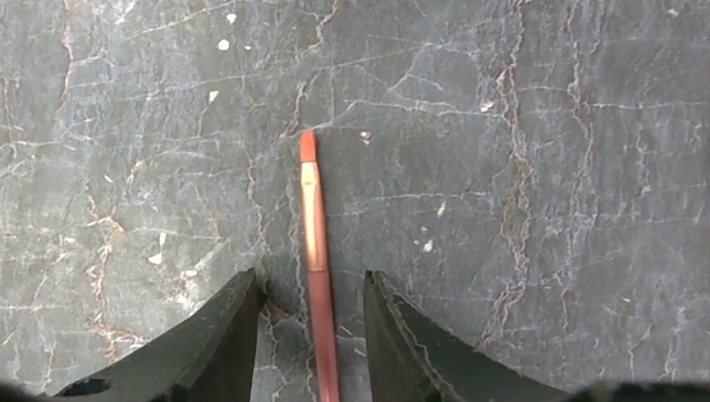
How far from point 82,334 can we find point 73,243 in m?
0.03

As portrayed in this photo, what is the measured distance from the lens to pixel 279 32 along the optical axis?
0.15 metres

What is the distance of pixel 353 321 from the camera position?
6.08 inches

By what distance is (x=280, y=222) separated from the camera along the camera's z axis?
0.495 ft

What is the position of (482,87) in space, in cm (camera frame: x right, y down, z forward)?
(3.4, -3.0, 15.2)

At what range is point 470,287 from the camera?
156mm

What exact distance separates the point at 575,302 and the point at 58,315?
0.14 m

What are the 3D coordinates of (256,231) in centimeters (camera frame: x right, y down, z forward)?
(-2.7, 0.8, 15.1)

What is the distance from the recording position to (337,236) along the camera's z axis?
6.00 inches

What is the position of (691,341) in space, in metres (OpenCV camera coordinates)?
(0.095, 0.040, 0.162)

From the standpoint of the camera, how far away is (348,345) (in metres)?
0.15

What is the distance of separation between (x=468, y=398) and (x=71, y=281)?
0.403 ft

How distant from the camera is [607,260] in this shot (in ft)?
0.52

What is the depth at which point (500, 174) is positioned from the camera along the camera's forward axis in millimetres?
155

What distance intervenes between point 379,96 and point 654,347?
0.10 meters

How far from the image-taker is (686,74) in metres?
0.16

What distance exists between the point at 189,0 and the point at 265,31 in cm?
2.1

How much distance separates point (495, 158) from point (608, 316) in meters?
0.06
